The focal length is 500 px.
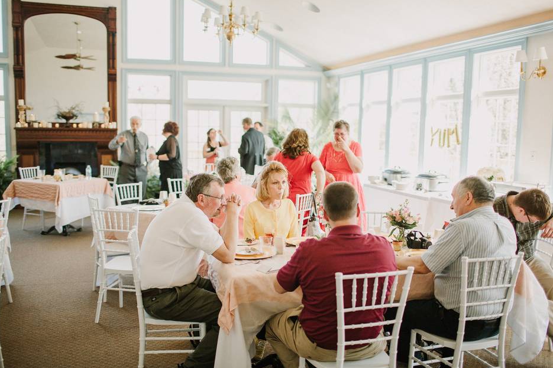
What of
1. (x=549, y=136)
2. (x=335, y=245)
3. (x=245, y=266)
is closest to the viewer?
(x=335, y=245)

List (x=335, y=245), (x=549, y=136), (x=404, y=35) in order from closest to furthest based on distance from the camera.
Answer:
1. (x=335, y=245)
2. (x=549, y=136)
3. (x=404, y=35)

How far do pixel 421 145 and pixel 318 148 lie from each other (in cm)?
258

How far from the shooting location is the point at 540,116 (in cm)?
531

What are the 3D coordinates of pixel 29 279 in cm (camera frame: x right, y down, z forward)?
(-244, 95, 493)

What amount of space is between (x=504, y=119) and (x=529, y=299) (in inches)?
149

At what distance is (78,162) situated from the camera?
934cm

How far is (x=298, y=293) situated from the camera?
2.61 metres

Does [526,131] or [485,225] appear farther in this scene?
[526,131]

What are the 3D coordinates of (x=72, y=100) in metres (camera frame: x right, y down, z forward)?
(-3.78, -1.55, 9.21)

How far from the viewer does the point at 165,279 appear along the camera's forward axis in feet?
8.90

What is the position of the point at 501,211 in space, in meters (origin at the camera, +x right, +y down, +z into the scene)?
(1.52, 0.19, 3.35)

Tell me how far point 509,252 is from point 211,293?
1619mm

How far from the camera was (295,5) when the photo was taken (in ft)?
25.4

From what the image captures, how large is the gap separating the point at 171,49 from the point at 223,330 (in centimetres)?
795

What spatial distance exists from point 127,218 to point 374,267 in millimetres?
2463

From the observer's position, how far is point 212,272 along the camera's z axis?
294 centimetres

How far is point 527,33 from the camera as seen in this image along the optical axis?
17.7ft

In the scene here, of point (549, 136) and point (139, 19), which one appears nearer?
point (549, 136)

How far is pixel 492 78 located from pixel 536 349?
4.22 metres

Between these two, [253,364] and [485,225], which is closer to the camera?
[485,225]

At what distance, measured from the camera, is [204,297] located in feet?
9.13

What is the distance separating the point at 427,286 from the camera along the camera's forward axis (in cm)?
273
